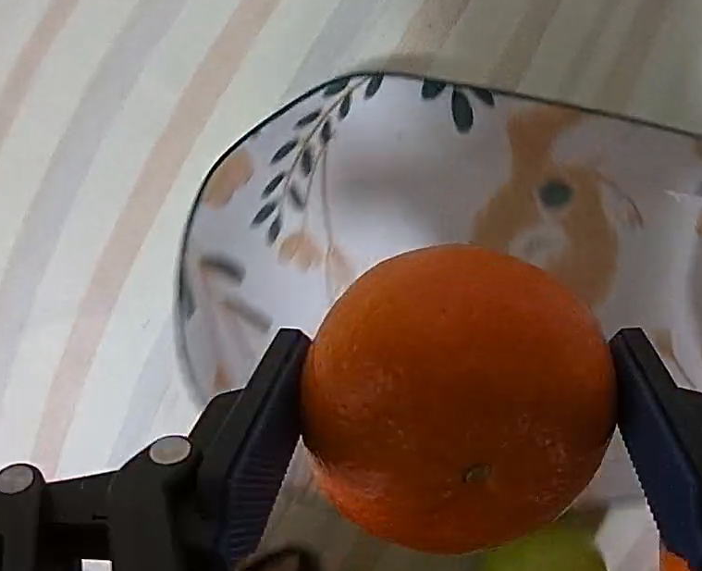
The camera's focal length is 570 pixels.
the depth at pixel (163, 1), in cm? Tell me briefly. Pixel (163, 1) sits 19.6 cm from the camera.
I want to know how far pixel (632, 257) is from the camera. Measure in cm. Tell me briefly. The depth of pixel (632, 257) is 21.3 cm.
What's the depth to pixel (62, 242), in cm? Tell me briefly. Pixel (62, 242) sits 20.9 cm from the camera.
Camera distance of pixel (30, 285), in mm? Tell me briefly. The depth of pixel (30, 285) is 211 mm.
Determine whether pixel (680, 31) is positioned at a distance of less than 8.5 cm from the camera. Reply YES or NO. NO
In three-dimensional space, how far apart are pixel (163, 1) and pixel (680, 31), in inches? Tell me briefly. Measured point to point, pixel (163, 1) and pixel (680, 31) are 8.9 in apart.
